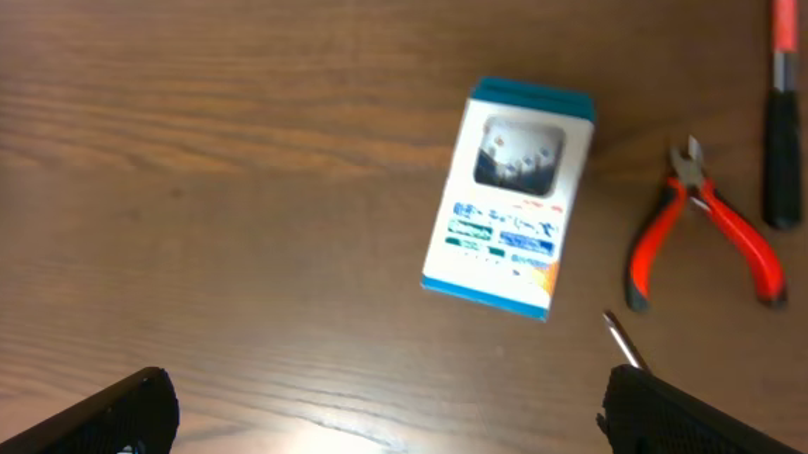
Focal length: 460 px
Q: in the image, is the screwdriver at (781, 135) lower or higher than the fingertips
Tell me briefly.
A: In the image, the screwdriver at (781, 135) appears higher than the fingertips.
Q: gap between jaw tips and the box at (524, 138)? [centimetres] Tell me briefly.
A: The box at (524, 138) lies roughly 22.6 cm from the fingertips.
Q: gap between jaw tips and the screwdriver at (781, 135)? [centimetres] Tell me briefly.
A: The screwdriver at (781, 135) lies roughly 30.1 cm from the fingertips.
